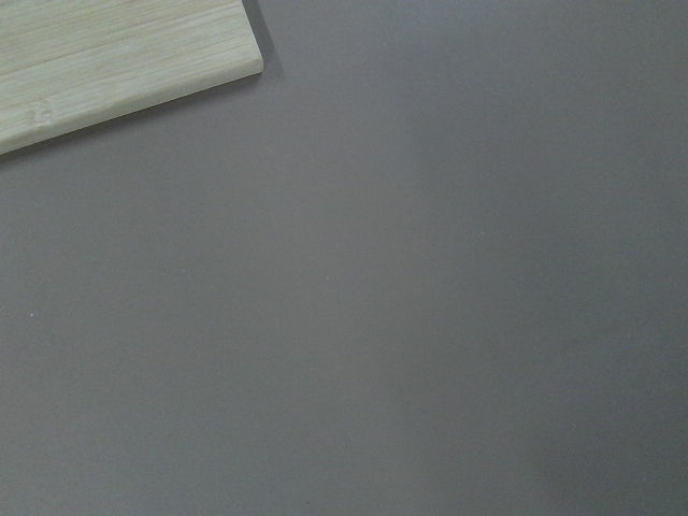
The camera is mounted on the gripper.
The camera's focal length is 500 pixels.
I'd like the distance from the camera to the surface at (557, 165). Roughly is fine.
That's 0.36 metres.
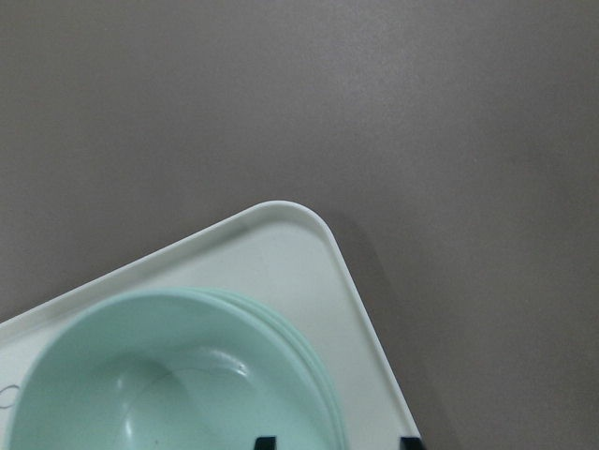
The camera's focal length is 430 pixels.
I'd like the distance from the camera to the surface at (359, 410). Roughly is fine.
That's 0.23 metres.
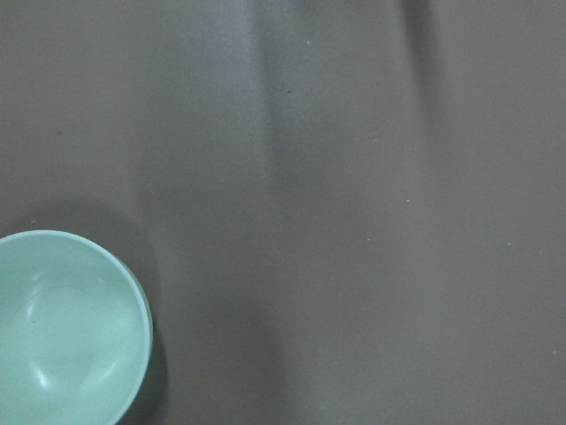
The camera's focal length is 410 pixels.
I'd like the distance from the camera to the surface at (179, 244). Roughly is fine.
That's 0.31 metres.
